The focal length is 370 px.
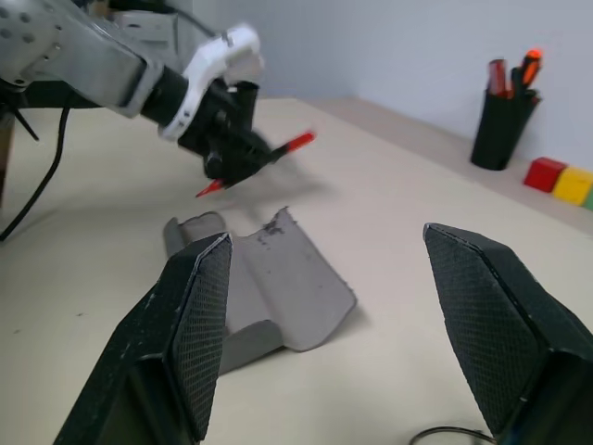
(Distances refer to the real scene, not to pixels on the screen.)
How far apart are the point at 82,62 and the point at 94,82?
0.016 m

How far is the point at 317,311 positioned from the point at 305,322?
0.012 meters

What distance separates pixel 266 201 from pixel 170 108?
0.153 m

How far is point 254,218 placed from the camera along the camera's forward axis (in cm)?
40.2

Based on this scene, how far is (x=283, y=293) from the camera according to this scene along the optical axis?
0.299 metres

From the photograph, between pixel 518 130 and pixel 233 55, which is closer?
pixel 233 55

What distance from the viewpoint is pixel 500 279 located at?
0.068 metres

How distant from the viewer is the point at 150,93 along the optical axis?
32.4 centimetres

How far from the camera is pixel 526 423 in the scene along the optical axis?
0.202ft

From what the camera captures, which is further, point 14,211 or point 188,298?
point 14,211

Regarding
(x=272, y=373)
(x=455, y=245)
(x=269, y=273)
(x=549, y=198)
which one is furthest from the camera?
(x=549, y=198)

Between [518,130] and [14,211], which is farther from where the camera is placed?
[518,130]

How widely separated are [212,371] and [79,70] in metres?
0.304

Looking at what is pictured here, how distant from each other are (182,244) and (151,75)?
0.148 metres

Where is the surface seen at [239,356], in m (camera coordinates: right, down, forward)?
(-0.034, 0.088, 0.234)

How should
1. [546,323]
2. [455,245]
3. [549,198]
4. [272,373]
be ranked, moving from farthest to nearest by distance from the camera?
1. [549,198]
2. [272,373]
3. [455,245]
4. [546,323]

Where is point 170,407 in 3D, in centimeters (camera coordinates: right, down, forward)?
(-2.1, 3.2, 6.2)

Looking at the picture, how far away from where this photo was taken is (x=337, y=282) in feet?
0.906

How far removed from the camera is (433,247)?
0.098 metres

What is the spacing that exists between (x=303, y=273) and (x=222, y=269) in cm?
21.9

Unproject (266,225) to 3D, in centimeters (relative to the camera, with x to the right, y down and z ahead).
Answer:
(-2.6, 0.7, 37.2)

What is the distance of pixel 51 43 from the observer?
0.275 meters

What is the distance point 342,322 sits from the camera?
0.262 meters
